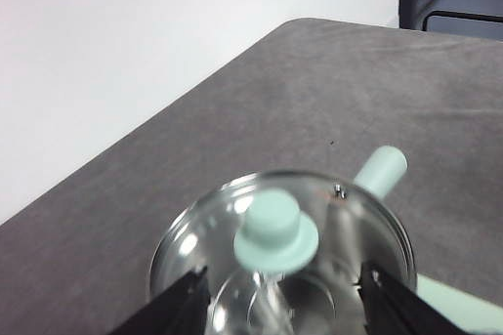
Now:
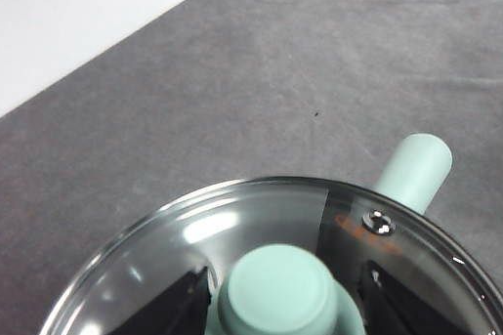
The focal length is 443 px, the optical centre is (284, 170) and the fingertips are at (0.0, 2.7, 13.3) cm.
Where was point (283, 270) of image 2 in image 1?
[276, 203]
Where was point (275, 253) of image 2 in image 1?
[273, 196]
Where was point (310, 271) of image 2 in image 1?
[288, 203]
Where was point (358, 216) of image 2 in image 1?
[328, 190]
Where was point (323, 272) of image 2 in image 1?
[295, 203]
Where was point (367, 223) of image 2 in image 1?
[333, 193]
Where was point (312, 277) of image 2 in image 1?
[289, 205]
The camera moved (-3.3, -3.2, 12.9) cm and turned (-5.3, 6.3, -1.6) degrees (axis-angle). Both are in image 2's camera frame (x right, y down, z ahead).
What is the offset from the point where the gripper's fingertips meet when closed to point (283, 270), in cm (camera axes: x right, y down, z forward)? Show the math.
In image 1: (276, 203)
Lens distortion: small
With the camera's turn undone = (276, 203) rotated by (5.3, -6.3, 1.6) degrees = (227, 161)
Disparity in y = 161 − 270 = -109 px
Pixels from centre = 161 − 170 = -9 px
Depth = (focal length × move down − pixels from centre × move ahead) / disparity = (443 × (-3.2) − (-9) × 12.9) / (-109) = (-1417.6 − (-116.1)) / (-109) = -1301.5 / (-109) = 11.9 cm
Right of the camera = (x − centre x) × depth / focal length = (283 − 284) × 11.9 / 443 = 0.0 cm
Down from the camera = (y − centre y) × depth / focal length = (270 − 170) × 11.9 / 443 = 2.7 cm
Offset = (right, down, depth) − fingertips = (0.0, 2.7, 11.9) − (0.0, 2.7, 13.3) = (0.0, 0.0, -1.4) cm
If I closed now, would that point be between the fingertips? yes
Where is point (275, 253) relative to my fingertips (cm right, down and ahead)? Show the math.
In image 1: (273, 196)
Lens distortion: small
With the camera's turn undone = (273, 196) rotated by (5.3, -6.3, 1.6) degrees = (224, 154)
Disparity in y = 154 − 253 = -99 px
Pixels from centre = 154 − 170 = -16 px
Depth = (focal length × move down − pixels from centre × move ahead) / disparity = (443 × (-3.2) − (-16) × 12.9) / (-99) = (-1417.6 − (-206.4)) / (-99) = -1211.2 / (-99) = 12.2 cm
Right of the camera = (x − centre x) × depth / focal length = (275 − 284) × 12.2 / 443 = -0.2 cm
Down from the camera = (y − centre y) × depth / focal length = (253 − 170) × 12.2 / 443 = 2.3 cm
Offset = (right, down, depth) − fingertips = (-0.2, 2.3, 12.2) − (0.0, 2.7, 13.3) = (-0.2, -0.4, -1.1) cm
If I closed now, would that point be between the fingertips? yes
